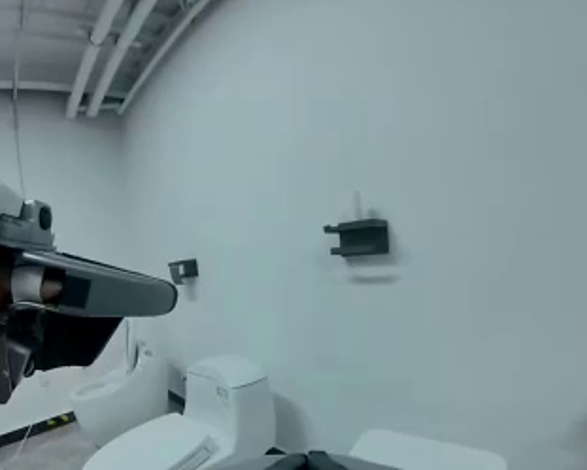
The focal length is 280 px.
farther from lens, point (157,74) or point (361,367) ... point (157,74)
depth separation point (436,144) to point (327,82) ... 244 millimetres
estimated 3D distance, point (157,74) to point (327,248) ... 1912 millimetres
